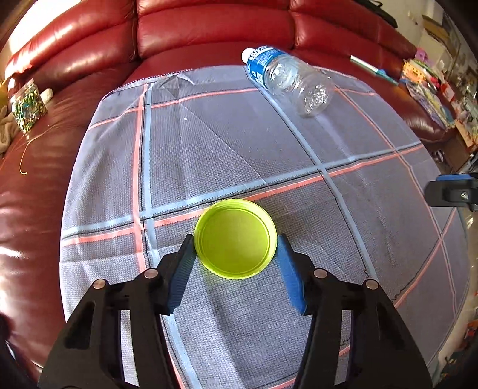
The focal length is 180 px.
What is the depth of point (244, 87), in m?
0.233
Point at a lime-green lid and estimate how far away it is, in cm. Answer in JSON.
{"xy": [235, 239], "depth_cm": 12.2}
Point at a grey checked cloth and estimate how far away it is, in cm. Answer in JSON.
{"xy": [224, 143], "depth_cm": 17.2}
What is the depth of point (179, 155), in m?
0.163
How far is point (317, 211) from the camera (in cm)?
14.1
